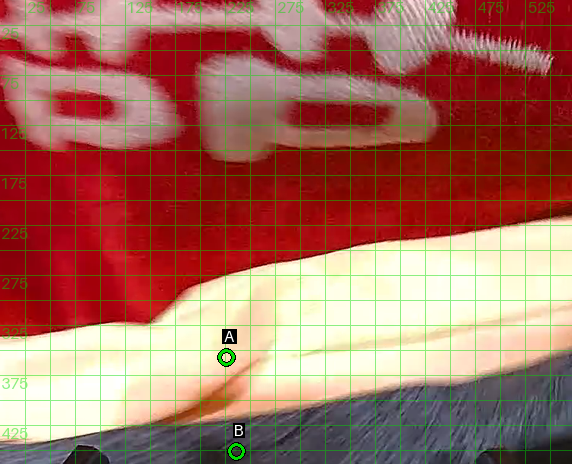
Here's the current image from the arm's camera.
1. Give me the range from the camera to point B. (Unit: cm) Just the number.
17.4
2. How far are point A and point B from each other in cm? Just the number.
3.9
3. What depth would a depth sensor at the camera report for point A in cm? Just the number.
18.1
